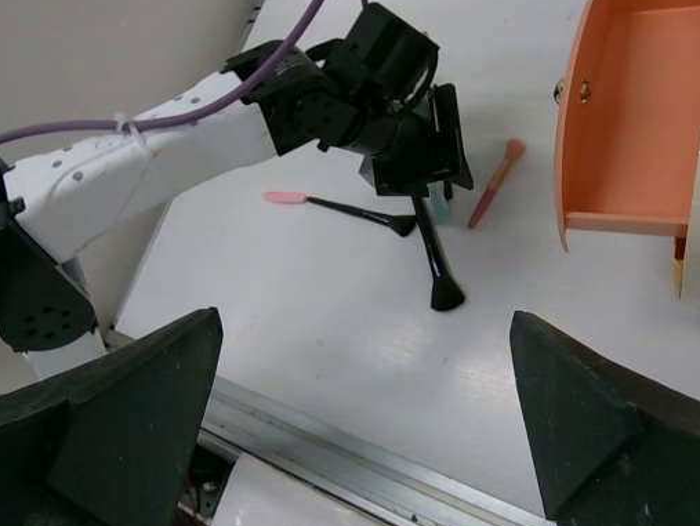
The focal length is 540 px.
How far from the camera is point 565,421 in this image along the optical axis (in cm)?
10.2

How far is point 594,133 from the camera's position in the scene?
36.9 centimetres

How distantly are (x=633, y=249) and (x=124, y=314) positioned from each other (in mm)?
738

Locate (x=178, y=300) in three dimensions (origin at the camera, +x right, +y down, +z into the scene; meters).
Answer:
(-0.254, 0.055, 0.822)

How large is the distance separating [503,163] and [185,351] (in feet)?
1.78

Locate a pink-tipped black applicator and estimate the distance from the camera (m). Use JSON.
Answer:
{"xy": [286, 199], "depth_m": 0.775}

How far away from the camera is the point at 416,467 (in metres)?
0.55

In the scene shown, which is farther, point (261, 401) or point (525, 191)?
point (261, 401)

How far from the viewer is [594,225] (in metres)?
0.35

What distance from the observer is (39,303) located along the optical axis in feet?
1.31

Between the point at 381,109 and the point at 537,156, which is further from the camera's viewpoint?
the point at 537,156

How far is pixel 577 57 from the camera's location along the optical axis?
0.34m

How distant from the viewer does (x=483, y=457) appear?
1.701 ft

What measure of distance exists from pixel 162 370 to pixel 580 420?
0.08m

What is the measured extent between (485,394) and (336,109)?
31.2 centimetres

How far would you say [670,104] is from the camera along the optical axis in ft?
1.17

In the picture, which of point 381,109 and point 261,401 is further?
point 261,401

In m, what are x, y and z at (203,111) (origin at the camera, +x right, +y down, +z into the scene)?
(-0.103, -0.108, 0.389)
